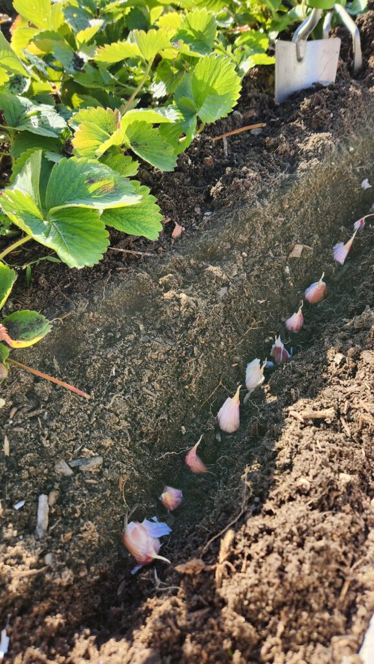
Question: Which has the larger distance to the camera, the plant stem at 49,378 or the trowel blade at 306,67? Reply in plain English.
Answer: From the camera's viewpoint, the farther of the plant stem at 49,378 and the trowel blade at 306,67 is the trowel blade.

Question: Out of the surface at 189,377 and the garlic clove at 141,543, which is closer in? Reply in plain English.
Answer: Of the surface at 189,377 and the garlic clove at 141,543, the shallower in depth is the garlic clove at 141,543.

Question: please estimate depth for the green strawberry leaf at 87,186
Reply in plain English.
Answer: Relative to the camera, the green strawberry leaf at 87,186 sits at a depth of 48.3 centimetres.

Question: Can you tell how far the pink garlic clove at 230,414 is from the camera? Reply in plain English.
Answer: The camera is separated from the pink garlic clove at 230,414 by 51.2 centimetres.

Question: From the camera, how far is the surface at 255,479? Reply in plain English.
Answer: Measured from the camera, the surface at 255,479 is 45.4 centimetres away.

